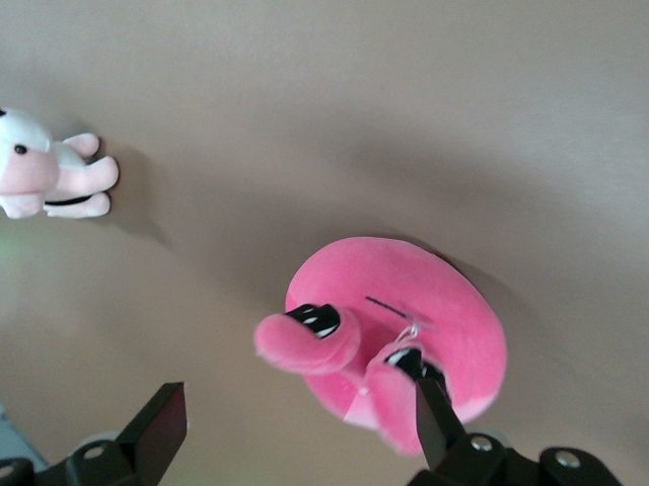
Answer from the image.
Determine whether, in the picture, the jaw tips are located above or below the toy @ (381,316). below
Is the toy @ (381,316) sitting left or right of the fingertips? right
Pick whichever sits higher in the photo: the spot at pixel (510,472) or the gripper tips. the gripper tips
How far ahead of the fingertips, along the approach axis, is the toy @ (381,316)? 0.089 m
